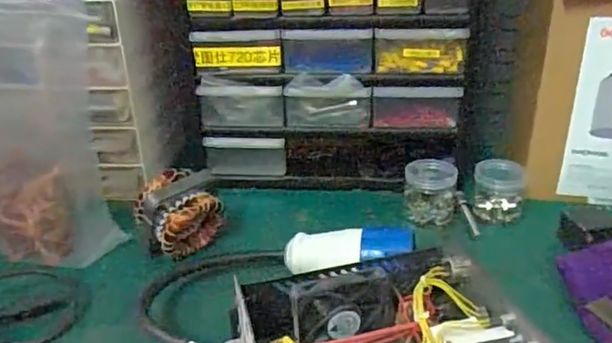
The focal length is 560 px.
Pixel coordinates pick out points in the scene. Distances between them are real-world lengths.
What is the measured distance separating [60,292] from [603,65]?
2.161 ft

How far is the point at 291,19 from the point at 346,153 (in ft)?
0.69

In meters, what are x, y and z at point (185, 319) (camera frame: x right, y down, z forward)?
(-0.118, 0.145, 0.549)

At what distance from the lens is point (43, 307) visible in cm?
56.3

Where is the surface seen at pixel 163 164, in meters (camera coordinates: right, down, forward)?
(-0.204, -0.011, 0.799)

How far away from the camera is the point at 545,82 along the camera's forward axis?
26.81 inches

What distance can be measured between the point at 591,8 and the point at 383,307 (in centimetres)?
42.3

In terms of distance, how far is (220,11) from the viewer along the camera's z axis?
0.67 metres

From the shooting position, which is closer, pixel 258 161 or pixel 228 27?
pixel 228 27

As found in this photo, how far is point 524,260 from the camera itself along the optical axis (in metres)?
0.61

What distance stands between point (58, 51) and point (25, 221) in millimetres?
209

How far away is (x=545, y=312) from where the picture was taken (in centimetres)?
54.9

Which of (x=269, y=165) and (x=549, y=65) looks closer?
(x=549, y=65)

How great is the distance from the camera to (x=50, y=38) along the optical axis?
0.53 m

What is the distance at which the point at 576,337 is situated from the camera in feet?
1.71

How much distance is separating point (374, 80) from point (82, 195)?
1.257 ft

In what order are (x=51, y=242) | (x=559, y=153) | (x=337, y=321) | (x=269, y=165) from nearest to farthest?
(x=337, y=321)
(x=51, y=242)
(x=559, y=153)
(x=269, y=165)

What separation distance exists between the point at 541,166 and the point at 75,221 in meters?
0.58

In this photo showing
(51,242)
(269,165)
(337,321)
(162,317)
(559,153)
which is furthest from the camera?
(269,165)

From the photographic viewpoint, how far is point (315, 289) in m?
0.45

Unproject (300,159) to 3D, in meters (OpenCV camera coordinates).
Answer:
(-0.007, -0.017, 0.788)

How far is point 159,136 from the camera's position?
79.0cm

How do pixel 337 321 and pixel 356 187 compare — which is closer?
pixel 337 321
